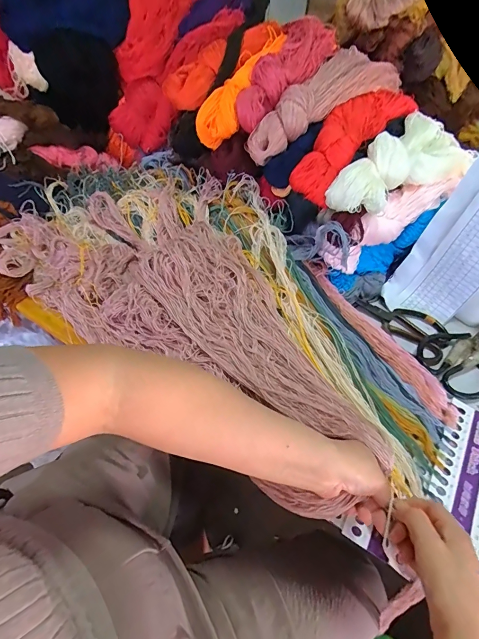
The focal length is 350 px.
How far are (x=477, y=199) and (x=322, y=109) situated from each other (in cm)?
27.3

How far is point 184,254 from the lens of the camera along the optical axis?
53.6 centimetres

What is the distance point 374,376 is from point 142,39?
2.246 ft

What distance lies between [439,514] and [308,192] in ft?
1.49

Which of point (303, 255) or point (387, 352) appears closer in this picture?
point (387, 352)

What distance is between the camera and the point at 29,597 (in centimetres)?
23.5

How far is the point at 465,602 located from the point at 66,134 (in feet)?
3.00

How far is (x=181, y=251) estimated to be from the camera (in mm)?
535

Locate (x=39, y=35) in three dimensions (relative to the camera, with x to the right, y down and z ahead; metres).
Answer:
(-0.398, -0.566, 0.695)

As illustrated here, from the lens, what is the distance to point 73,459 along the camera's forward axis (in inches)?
20.67

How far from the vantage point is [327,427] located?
1.330 feet

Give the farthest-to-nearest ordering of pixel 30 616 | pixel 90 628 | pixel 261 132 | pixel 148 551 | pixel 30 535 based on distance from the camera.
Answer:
pixel 261 132, pixel 148 551, pixel 30 535, pixel 90 628, pixel 30 616

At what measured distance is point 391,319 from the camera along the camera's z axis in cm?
58.7

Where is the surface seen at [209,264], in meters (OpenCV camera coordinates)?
(-0.047, -0.086, 0.551)

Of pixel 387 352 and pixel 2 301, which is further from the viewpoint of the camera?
pixel 2 301

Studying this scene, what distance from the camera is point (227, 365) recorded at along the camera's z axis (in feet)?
1.55

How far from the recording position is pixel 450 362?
1.734 ft

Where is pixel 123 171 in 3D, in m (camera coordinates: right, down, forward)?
(-0.225, -0.288, 0.679)

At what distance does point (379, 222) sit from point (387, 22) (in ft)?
1.57

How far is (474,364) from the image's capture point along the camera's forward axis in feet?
1.74

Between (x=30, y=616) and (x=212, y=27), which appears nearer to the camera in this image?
(x=30, y=616)

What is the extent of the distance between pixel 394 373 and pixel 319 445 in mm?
219

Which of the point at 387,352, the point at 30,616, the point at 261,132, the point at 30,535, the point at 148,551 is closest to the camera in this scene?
the point at 30,616
